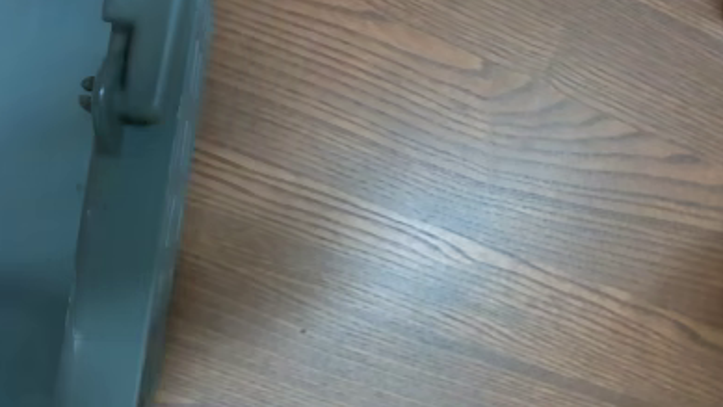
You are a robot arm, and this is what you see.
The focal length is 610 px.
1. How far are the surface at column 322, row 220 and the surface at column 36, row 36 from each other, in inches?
8.0 in.
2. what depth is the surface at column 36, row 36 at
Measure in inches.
15.5 in.
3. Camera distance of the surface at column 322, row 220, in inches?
16.3 in.
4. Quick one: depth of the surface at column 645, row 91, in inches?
17.2 in.
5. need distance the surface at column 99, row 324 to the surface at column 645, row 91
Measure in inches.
16.5 in.
